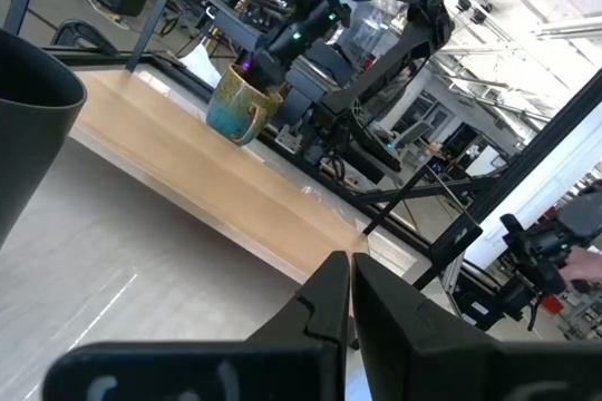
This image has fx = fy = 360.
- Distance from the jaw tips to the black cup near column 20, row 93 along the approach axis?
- 4.2 inches.
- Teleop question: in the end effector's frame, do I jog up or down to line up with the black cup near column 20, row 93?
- Up.
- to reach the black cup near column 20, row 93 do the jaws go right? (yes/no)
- No.
